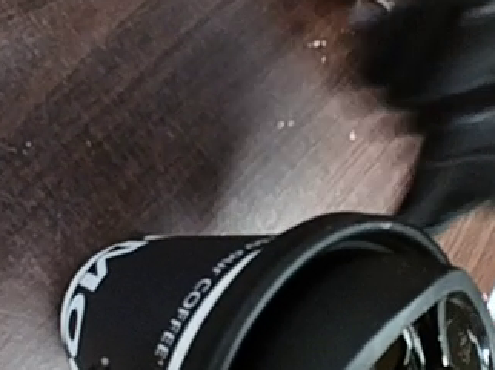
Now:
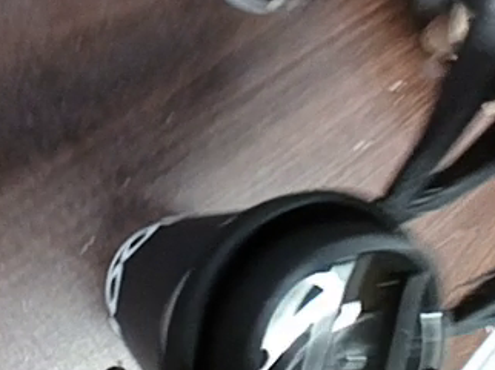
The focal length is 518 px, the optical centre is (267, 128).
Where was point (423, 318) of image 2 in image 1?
moved
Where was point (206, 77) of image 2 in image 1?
[66, 85]
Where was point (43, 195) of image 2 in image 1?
out of view
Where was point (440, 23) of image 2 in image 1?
out of view
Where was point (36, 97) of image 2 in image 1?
out of view
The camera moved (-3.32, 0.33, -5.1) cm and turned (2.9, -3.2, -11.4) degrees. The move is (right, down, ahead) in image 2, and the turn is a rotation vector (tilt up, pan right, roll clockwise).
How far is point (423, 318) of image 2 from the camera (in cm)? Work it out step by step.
Same point in image 1: it moved, so can't triangulate
Depth ≈ 12.9 cm
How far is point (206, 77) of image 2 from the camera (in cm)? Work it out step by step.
Same point in image 1: (66, 85)
Lens distortion: too large to triangulate
Depth ≈ 24.0 cm
